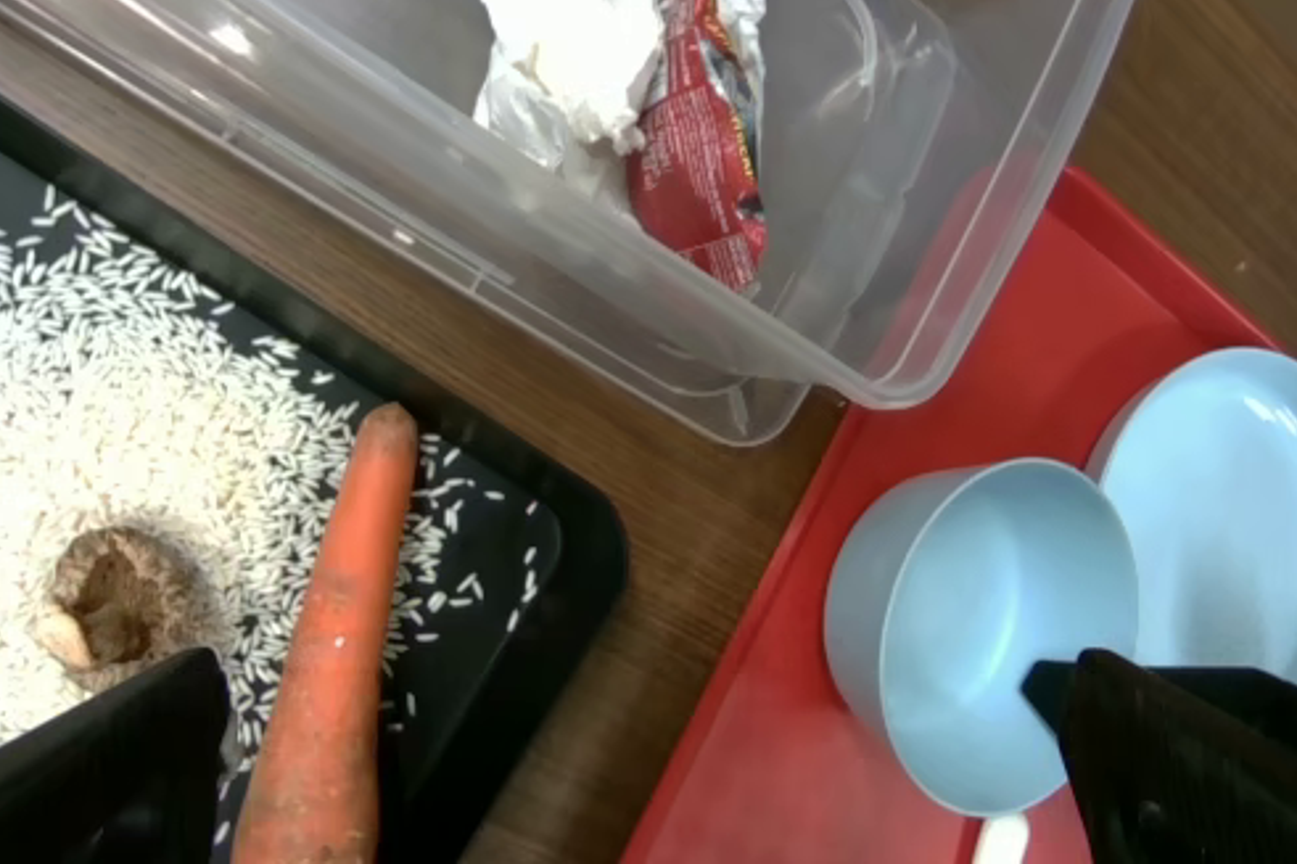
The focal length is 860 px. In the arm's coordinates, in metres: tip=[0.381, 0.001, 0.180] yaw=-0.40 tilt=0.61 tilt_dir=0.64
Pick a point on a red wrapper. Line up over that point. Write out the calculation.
Red wrapper: at (696, 202)
Spot straight below the gripper: (449, 529)
Offset right in the picture ≈ 0.062 m
Offset up in the picture ≈ 0.098 m
Picture right, in the arm's axes = (cos(yaw), sin(yaw)) = (cos(-0.40), sin(-0.40)) = (0.921, -0.389)
Picture up, in the arm's axes = (-sin(yaw), cos(yaw)) = (0.389, 0.921)
Move = offset right × picture right + offset up × picture up = 0.062 × (0.921, -0.389) + 0.098 × (0.389, 0.921) = (0.095, 0.066) m
Goal = tip + move = (0.381, 0.001) + (0.095, 0.066) = (0.476, 0.067) m
Distance to move = √(0.095² + 0.066²) = 0.116 m
Lined up before the move (within 0.02 m)? 0.116 ≥ 0.02, so no
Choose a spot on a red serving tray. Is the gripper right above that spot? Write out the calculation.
Red serving tray: at (785, 788)
Spot straight below the gripper: (449, 529)
Offset right in the picture ≈ 0.122 m
Offset up in the picture ≈ -0.097 m
Picture right, in the arm's axes = (cos(yaw), sin(yaw)) = (cos(-0.40), sin(-0.40)) = (0.921, -0.389)
Picture up, in the arm's axes = (-sin(yaw), cos(yaw)) = (0.389, 0.921)
Move = offset right × picture right + offset up × picture up = 0.122 × (0.921, -0.389) + (-0.097) × (0.389, 0.921) = (0.075, -0.137) m
Goal = tip + move = (0.381, 0.001) + (0.075, -0.137) = (0.456, -0.136) m
Distance to move = √(0.075² + (-0.137)²) = 0.156 m
Lined up (within 0.02 m)? 0.156 ≥ 0.02, so no
